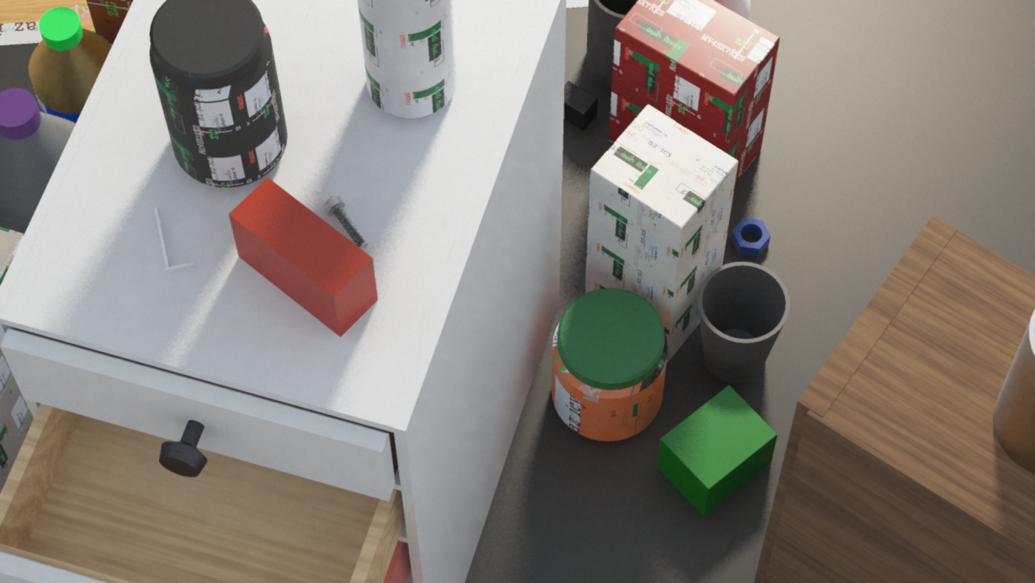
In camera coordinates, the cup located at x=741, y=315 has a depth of 1.72m.
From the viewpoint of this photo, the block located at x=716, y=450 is 1.64m away.
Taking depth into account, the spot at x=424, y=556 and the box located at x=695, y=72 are 0.44m apart.
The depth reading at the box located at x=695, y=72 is 1.66m.
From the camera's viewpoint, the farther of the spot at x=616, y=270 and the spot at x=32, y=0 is the spot at x=32, y=0.
